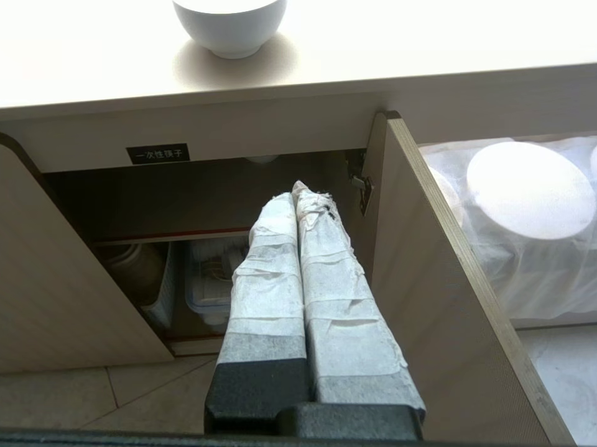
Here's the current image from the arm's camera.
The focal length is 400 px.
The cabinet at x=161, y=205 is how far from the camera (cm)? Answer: About 80.6cm from the camera.
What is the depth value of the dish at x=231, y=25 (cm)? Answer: About 33.7cm from the camera.
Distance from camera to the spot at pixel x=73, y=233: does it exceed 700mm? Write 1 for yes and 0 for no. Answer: 0
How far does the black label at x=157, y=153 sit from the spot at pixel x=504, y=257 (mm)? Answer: Approximately 695mm.
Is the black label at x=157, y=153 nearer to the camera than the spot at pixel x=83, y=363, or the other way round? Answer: Closer: the black label at x=157, y=153
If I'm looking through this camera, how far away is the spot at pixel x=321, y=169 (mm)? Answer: About 848mm.
